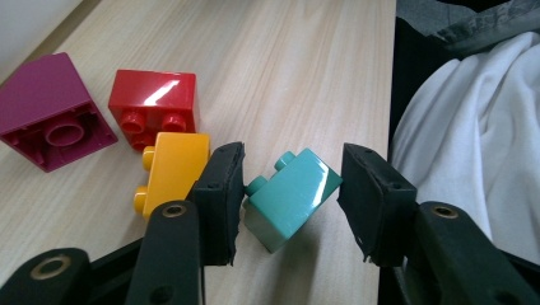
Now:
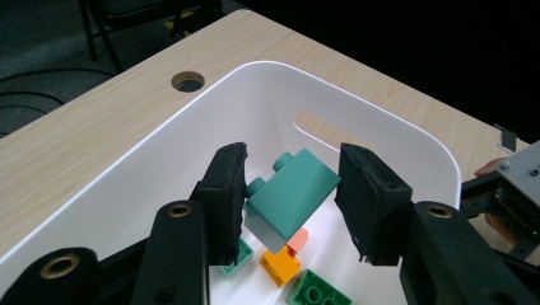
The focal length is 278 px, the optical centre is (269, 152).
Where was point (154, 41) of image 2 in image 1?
out of view
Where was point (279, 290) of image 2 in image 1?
out of view
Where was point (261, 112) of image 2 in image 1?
out of view
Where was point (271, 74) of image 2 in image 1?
out of view
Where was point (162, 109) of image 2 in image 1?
out of view
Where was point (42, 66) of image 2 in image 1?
out of view
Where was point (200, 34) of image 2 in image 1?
out of view
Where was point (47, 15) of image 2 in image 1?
out of view
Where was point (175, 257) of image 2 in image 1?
on the gripper
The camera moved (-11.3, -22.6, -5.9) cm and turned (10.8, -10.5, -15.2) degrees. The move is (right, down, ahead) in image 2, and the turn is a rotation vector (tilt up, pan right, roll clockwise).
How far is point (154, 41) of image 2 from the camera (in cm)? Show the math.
In image 1: out of view, so can't triangulate
Estimated depth ≈ 149.0 cm
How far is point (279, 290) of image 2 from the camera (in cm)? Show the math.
In image 1: out of view, so can't triangulate
Estimated depth ≈ 26.0 cm
